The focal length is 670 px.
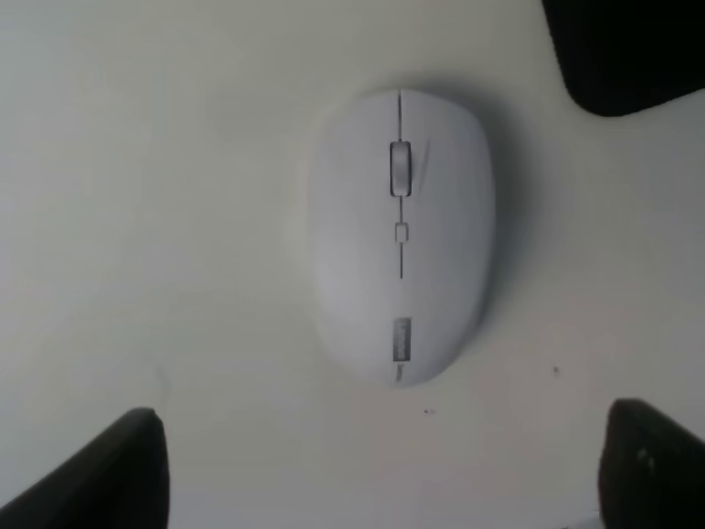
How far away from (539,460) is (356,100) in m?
0.159

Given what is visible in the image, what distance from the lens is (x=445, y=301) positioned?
0.696 ft

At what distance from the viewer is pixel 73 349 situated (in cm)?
25.0

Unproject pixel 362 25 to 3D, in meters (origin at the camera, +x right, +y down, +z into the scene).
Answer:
(0.004, -0.074, 0.212)

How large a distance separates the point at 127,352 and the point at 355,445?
9.5 centimetres

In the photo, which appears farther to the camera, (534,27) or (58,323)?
(58,323)

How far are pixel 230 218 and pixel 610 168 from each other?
13.1 centimetres

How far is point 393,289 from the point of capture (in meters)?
0.210

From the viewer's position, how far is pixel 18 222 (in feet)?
0.759

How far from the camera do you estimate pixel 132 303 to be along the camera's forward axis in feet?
0.801

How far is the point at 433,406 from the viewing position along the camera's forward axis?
261mm

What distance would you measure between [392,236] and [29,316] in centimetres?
13.7

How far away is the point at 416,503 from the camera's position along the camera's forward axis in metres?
0.277

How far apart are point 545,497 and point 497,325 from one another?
8.1 cm

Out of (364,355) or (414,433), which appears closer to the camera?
(364,355)

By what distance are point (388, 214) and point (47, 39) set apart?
119 mm

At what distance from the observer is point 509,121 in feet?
0.731

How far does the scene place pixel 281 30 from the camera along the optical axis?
0.212 metres

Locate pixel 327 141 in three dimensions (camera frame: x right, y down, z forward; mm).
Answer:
(-7, -38, 211)

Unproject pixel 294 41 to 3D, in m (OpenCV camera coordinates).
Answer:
(-0.018, -0.070, 0.214)
